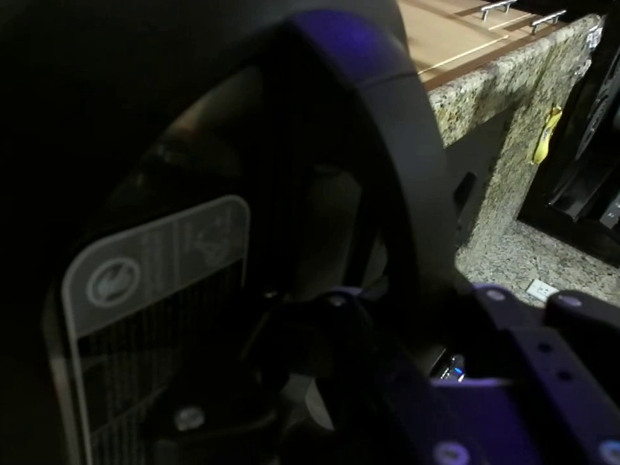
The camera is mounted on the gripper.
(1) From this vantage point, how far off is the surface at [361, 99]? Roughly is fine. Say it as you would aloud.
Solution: one hundred fifteen millimetres
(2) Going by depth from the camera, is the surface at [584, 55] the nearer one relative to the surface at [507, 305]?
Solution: nope
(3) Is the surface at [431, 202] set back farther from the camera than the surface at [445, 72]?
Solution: nope
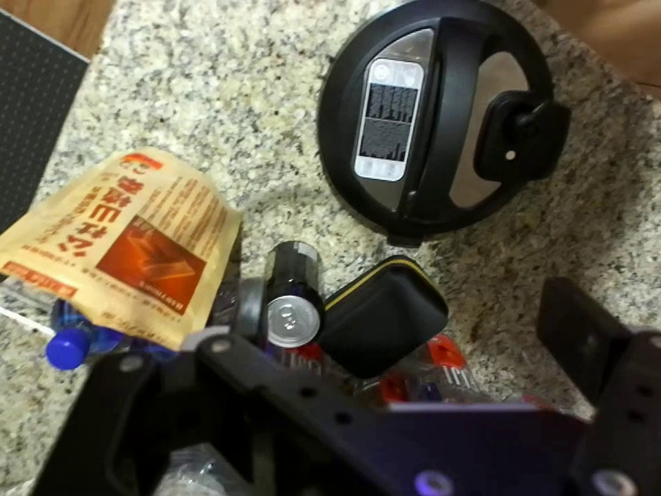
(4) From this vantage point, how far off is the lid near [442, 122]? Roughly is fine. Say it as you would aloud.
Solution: four hundred thirty-four millimetres
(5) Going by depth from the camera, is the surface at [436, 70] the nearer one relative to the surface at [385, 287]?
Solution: yep
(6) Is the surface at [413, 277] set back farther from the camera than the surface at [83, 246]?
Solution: yep
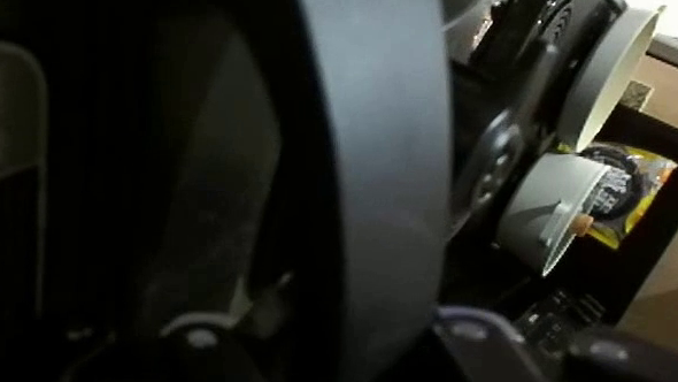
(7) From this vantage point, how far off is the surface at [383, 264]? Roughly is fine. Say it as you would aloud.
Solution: one hundred eight millimetres
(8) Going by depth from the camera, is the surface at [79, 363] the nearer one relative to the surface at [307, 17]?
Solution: nope
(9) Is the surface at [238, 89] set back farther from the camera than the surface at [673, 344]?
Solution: nope
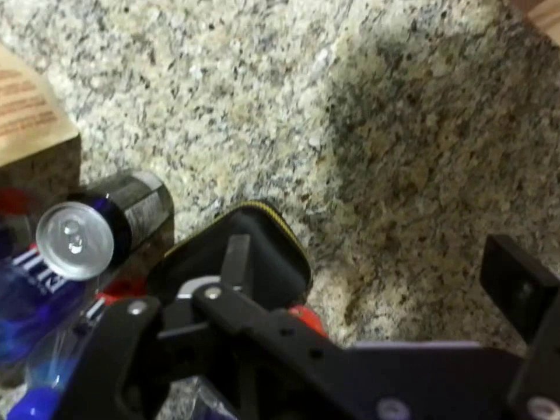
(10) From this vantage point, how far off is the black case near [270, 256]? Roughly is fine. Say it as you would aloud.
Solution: three hundred eighty-nine millimetres
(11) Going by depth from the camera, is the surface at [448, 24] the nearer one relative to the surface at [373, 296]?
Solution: yep
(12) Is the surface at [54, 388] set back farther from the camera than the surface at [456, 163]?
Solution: nope
